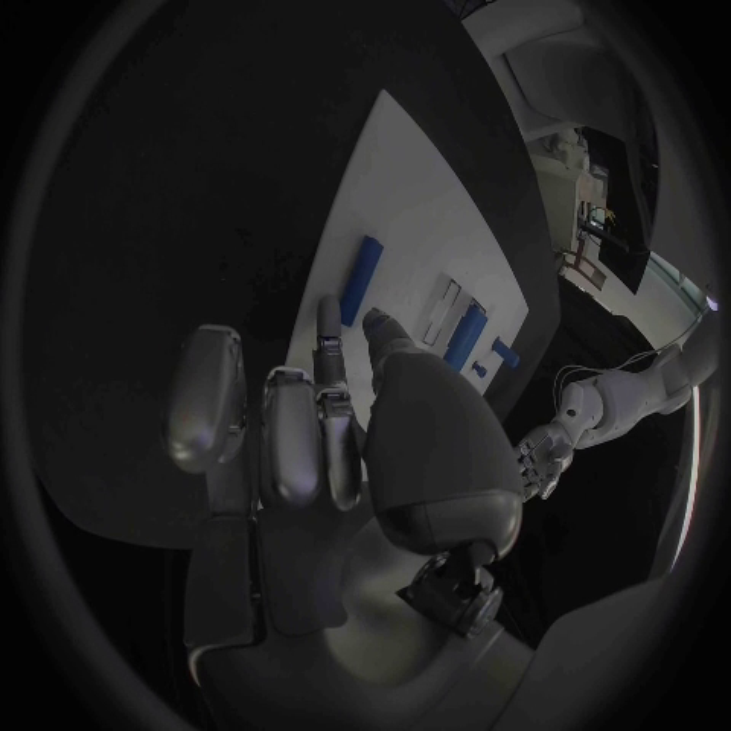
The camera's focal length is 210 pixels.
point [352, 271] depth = 13.1 centimeters
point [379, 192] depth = 12.0 centimeters
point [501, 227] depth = 18.7 centimeters
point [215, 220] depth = 8.8 centimeters
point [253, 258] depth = 10.9 centimeters
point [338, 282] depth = 13.8 centimeters
